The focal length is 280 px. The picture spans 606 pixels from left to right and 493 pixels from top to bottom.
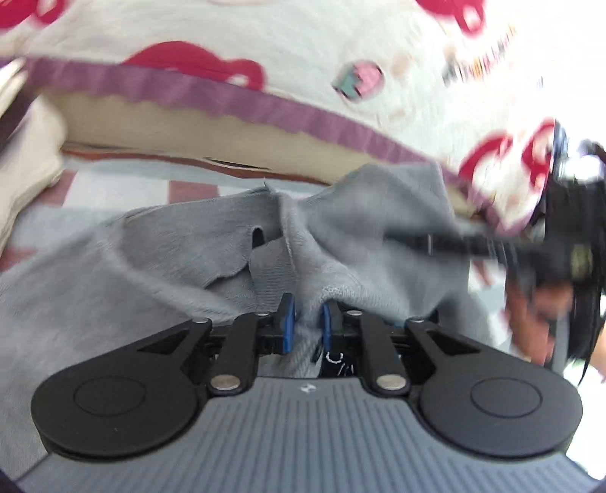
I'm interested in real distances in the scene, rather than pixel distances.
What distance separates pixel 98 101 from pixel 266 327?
0.35 metres

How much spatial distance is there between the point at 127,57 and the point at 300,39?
213 millimetres

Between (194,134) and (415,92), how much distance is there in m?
0.35

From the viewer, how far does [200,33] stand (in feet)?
0.77

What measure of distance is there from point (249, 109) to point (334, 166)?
18.3cm

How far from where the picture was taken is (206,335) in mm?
89

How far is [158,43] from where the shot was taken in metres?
0.22

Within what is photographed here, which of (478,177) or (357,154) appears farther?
(478,177)

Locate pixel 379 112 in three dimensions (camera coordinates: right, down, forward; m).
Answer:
(0.114, -0.217, 0.404)

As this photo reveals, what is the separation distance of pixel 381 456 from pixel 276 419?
0.02 meters

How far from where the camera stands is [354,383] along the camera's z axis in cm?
6.4

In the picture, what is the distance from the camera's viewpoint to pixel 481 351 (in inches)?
2.75

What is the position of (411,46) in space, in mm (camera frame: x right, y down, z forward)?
(154, -301, 321)

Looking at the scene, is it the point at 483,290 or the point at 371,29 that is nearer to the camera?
the point at 371,29

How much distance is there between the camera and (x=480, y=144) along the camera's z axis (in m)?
0.52

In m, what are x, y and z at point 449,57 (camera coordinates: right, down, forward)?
(0.235, -0.317, 0.345)

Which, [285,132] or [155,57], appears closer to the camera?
[155,57]

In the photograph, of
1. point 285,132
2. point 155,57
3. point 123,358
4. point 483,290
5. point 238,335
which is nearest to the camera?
point 123,358

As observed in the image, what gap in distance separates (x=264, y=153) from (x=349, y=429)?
408 mm

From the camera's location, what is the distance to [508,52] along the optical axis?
0.35 meters

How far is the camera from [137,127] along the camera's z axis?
0.975 feet

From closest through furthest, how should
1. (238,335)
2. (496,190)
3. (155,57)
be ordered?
1. (238,335)
2. (155,57)
3. (496,190)

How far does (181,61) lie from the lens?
0.838 feet
